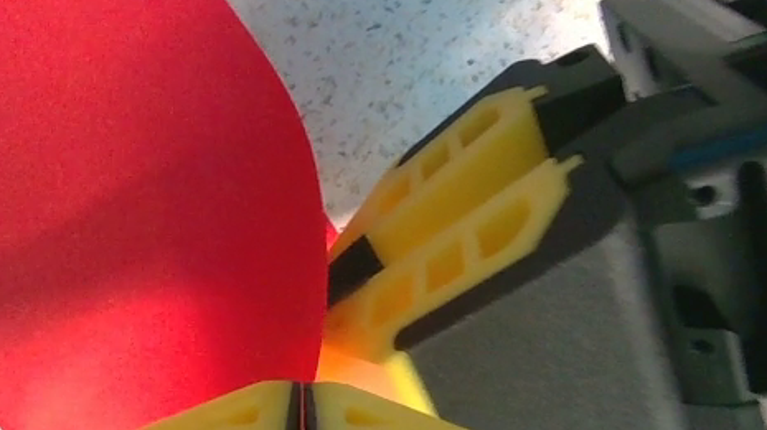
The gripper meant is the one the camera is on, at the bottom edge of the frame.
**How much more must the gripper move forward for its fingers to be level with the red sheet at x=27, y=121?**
2.6 inches

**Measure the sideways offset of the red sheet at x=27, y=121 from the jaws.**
Left by 2.5 inches

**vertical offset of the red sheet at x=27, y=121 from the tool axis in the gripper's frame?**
Up by 0.7 inches

